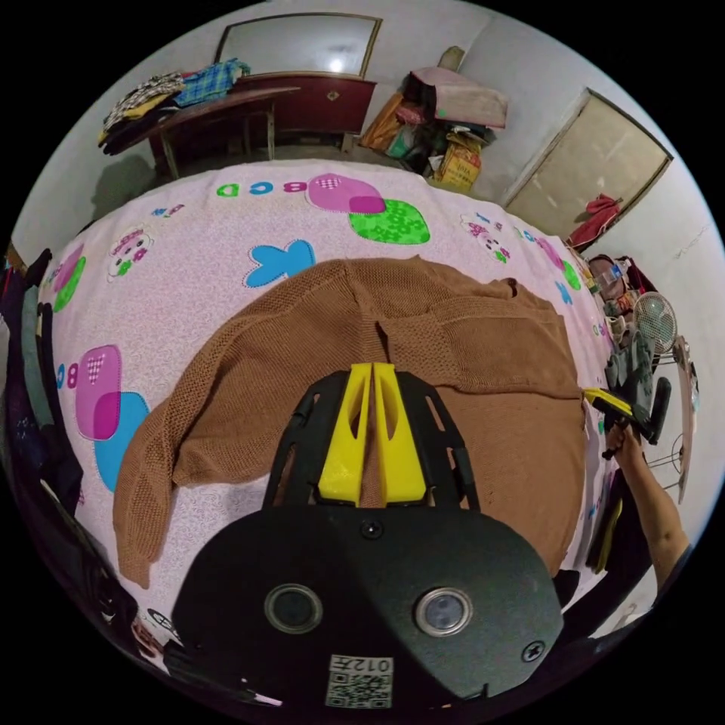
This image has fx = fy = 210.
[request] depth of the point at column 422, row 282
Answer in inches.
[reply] 10.7 in
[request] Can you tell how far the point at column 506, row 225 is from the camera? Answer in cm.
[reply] 43.7 cm
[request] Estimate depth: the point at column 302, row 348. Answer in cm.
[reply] 20.9 cm
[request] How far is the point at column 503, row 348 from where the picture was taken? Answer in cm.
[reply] 27.6 cm
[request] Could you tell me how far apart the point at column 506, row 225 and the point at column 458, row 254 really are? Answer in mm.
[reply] 315 mm
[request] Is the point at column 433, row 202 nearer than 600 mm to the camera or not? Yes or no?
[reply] yes
